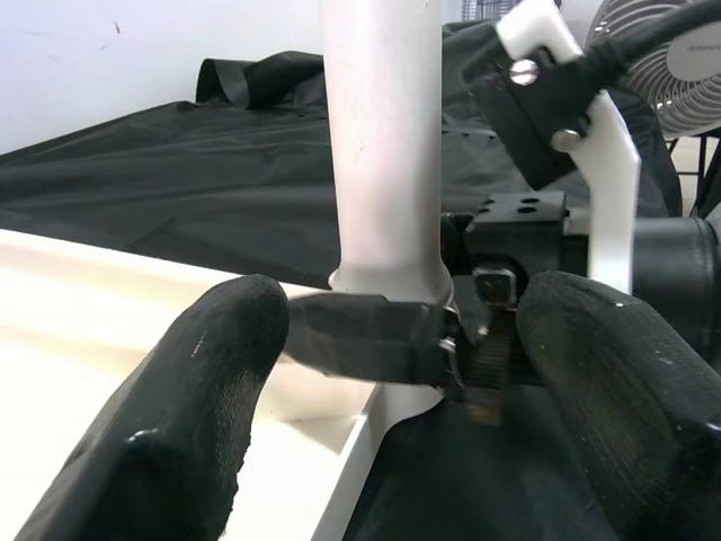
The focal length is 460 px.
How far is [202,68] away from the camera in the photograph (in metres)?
0.601

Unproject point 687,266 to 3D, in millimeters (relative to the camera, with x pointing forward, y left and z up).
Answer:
(123, -88, 0)

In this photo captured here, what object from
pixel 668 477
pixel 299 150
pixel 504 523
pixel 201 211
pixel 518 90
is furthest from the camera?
pixel 299 150

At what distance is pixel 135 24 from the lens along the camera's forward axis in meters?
0.543

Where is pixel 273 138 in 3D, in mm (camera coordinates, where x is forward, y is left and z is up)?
(478, 95, 135)

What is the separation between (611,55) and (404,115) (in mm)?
53

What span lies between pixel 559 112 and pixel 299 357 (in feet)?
0.323

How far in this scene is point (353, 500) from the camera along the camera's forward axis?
0.152m

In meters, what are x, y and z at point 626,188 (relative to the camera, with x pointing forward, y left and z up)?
(0.115, -0.067, 0.020)

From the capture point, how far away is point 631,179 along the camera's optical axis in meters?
0.114

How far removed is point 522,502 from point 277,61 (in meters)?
0.560

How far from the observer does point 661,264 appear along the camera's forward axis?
125 mm

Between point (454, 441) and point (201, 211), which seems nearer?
point (454, 441)

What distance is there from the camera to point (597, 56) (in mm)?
105

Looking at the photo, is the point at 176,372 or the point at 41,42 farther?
the point at 41,42

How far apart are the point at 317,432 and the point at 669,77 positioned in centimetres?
52.4

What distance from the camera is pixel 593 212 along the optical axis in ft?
0.399

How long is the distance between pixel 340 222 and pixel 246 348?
3.33 inches

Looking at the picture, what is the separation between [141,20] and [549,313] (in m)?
0.629

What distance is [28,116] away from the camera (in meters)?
0.472

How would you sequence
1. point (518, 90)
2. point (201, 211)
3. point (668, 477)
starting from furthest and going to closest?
1. point (201, 211)
2. point (518, 90)
3. point (668, 477)

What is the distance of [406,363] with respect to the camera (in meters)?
0.119

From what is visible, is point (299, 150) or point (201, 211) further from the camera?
point (299, 150)
